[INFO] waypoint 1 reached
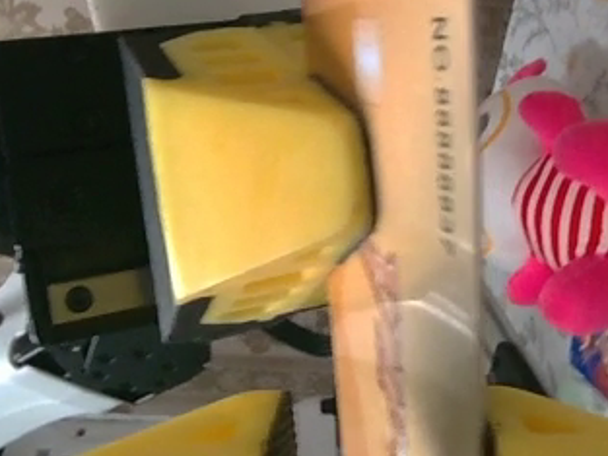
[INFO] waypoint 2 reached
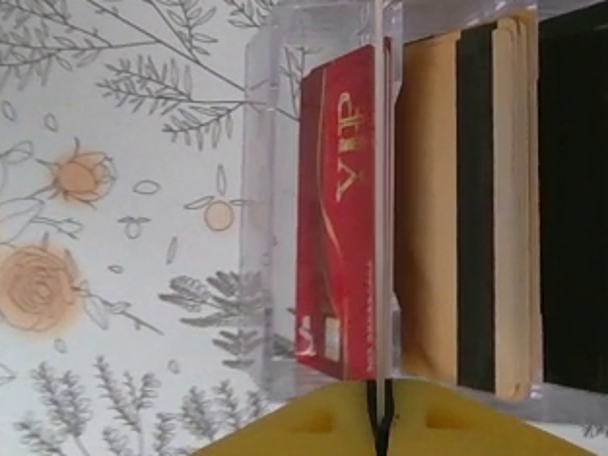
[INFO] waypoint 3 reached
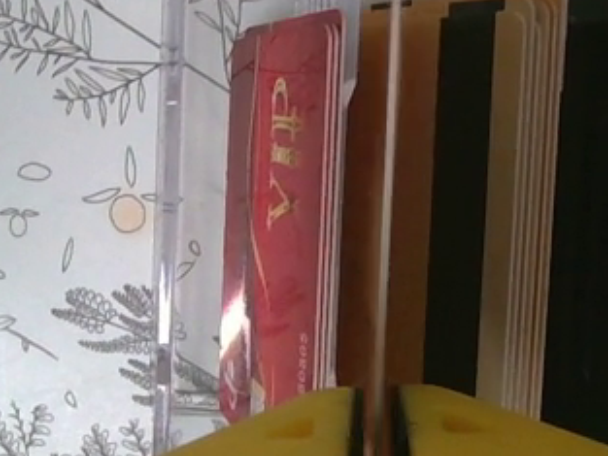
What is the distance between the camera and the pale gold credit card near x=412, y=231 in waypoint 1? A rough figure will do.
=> In camera coordinates, the pale gold credit card near x=412, y=231 in waypoint 1 has a depth of 88 mm.
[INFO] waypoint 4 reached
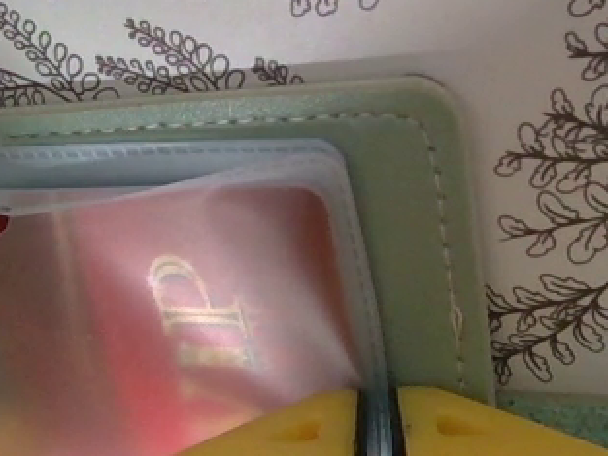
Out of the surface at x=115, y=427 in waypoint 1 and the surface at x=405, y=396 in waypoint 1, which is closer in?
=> Depth-wise, of the surface at x=115, y=427 in waypoint 1 and the surface at x=405, y=396 in waypoint 1, the nearer is the surface at x=405, y=396 in waypoint 1.
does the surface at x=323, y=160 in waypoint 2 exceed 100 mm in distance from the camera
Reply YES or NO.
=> YES.
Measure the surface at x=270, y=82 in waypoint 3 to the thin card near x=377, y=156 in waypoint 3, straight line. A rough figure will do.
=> The surface at x=270, y=82 in waypoint 3 and the thin card near x=377, y=156 in waypoint 3 sit about 29 mm from each other.
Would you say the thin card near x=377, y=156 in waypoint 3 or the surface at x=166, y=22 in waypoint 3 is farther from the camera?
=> Of the two, the thin card near x=377, y=156 in waypoint 3 and the surface at x=166, y=22 in waypoint 3, the farther is the surface at x=166, y=22 in waypoint 3.
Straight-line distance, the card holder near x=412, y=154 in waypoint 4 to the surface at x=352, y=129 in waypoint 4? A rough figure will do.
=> Taking depth into account, the card holder near x=412, y=154 in waypoint 4 and the surface at x=352, y=129 in waypoint 4 are 7 mm apart.
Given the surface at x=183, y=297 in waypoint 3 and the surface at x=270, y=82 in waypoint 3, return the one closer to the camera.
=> From the camera's viewpoint, the closer of the surface at x=183, y=297 in waypoint 3 and the surface at x=270, y=82 in waypoint 3 is the surface at x=270, y=82 in waypoint 3.
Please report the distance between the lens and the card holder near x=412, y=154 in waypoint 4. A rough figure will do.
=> Looking through the camera, the card holder near x=412, y=154 in waypoint 4 is about 81 mm away.
